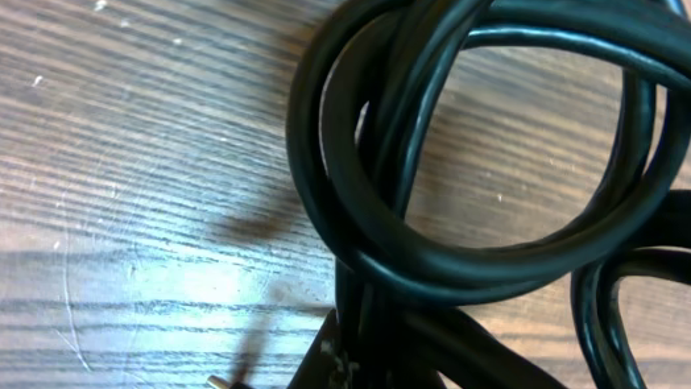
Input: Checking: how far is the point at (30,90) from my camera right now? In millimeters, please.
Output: It's roughly 122 millimeters from the lens.
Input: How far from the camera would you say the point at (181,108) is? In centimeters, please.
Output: 13 centimeters or so.
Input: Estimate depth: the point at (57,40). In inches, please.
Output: I'd say 5 inches.
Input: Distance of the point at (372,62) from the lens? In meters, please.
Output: Approximately 0.07 meters.
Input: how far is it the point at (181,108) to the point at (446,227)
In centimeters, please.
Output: About 9 centimeters apart.
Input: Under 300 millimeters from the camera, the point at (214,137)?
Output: Yes.
